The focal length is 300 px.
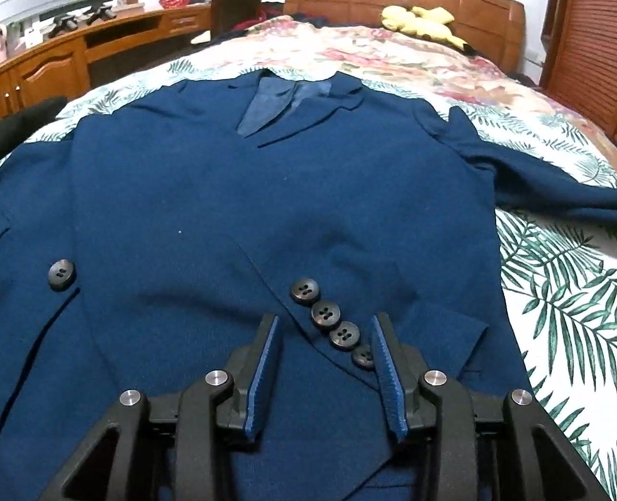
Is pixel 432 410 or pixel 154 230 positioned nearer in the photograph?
pixel 432 410

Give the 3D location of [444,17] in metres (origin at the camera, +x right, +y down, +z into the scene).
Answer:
(0.718, -1.276, 1.102)

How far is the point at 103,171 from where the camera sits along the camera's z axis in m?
0.193

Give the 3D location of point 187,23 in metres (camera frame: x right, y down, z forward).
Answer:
(-0.741, -1.339, 1.261)

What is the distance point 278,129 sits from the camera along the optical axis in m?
0.285

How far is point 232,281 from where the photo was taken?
0.430 ft

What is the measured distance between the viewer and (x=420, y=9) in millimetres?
1131

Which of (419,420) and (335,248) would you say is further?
(335,248)

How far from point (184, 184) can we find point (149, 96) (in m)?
0.298

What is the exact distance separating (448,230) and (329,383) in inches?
4.77

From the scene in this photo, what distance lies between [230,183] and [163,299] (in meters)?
0.100

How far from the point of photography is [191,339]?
0.107 metres

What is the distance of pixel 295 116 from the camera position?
12.19 inches

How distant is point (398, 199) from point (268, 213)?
0.083m

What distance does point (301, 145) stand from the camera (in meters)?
0.256

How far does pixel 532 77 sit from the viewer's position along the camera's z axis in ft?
3.947

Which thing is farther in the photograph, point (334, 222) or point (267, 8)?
point (267, 8)
